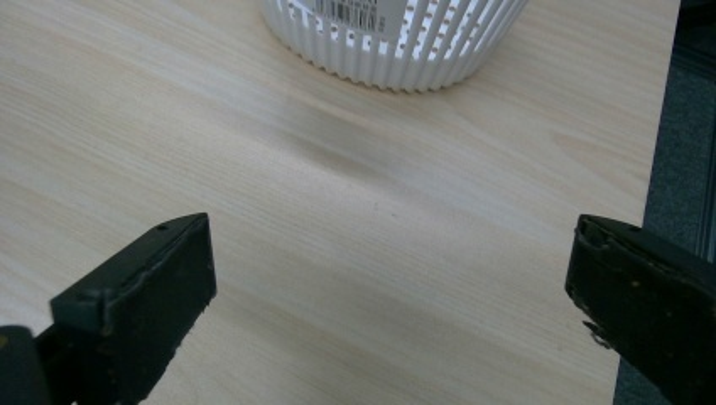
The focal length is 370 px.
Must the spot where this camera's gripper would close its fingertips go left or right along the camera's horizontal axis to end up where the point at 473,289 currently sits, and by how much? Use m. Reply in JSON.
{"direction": "right", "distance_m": 0.047}

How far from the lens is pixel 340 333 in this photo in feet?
0.536

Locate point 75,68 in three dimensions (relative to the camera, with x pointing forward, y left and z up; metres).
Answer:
(0.199, 0.154, 0.073)

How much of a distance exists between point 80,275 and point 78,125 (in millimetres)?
79

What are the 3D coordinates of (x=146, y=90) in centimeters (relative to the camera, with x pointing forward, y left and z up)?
(19.7, 11.4, 6.1)

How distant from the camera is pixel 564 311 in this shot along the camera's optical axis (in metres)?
0.175

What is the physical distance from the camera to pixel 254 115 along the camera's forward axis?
0.647 ft

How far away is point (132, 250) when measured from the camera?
2.83 inches

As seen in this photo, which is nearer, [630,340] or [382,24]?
[630,340]

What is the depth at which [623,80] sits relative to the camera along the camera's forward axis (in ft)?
0.741

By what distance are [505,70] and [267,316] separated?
19.3 cm

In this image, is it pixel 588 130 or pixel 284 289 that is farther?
pixel 588 130

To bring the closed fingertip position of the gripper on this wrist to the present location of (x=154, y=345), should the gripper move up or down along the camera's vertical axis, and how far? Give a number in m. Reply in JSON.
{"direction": "down", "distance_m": 0.020}

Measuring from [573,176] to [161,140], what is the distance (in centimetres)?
22.0

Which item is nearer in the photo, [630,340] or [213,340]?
[630,340]

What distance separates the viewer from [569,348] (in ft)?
0.555

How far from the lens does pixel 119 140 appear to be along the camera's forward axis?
0.612ft

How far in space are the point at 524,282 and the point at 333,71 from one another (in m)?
0.149

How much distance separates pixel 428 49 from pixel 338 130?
6.1 cm

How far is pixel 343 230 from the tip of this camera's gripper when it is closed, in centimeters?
7.0

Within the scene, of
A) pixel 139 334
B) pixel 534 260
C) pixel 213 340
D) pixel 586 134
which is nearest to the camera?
pixel 139 334

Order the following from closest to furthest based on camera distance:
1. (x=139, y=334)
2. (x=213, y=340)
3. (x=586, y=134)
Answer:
(x=139, y=334), (x=213, y=340), (x=586, y=134)

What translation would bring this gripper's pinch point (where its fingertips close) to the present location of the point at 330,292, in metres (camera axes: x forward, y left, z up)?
(0.057, 0.021, -0.035)

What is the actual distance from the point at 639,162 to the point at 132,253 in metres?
0.247

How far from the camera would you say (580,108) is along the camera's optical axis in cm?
21.6

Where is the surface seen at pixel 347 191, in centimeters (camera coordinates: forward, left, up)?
(18.7, 0.5, 0.5)

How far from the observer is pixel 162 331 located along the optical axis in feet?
0.233
